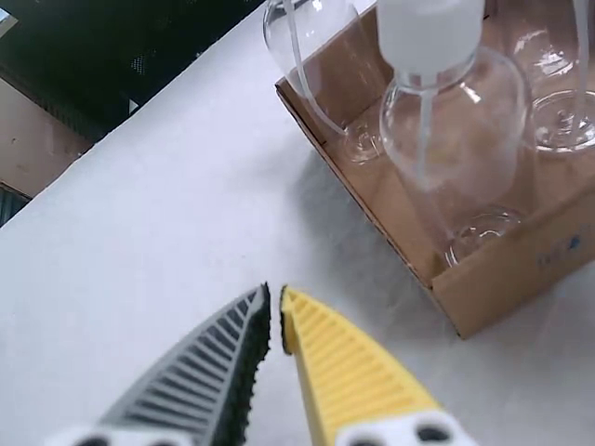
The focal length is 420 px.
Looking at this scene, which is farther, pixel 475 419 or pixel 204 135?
pixel 204 135

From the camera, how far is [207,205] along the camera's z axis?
25.1 centimetres

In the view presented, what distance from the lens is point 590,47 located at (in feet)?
0.607

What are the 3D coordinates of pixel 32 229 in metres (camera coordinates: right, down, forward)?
(-0.199, 0.009, 0.329)

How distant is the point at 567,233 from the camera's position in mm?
125

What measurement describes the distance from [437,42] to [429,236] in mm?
105

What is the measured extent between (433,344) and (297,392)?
0.057m

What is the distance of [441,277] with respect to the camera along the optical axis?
11.7cm

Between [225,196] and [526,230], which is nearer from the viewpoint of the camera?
[526,230]

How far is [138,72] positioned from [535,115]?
0.423m

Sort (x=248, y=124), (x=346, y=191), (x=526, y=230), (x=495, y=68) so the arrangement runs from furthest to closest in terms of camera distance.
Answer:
(x=248, y=124) → (x=346, y=191) → (x=526, y=230) → (x=495, y=68)

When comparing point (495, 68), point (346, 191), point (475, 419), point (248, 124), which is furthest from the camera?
point (248, 124)

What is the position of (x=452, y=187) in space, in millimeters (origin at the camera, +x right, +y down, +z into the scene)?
(43, -8, 113)

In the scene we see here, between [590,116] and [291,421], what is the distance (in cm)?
17.2

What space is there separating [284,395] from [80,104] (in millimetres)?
813

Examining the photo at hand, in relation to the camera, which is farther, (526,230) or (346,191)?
(346,191)

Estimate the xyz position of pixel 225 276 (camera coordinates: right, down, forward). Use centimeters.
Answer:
(-3.3, 3.0, 22.0)

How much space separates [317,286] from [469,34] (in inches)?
5.09

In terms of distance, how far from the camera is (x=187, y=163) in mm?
278

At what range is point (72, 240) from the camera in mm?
298

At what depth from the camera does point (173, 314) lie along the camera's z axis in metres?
0.224

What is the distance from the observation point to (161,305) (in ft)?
0.760

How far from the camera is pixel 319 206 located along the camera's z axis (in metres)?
0.212
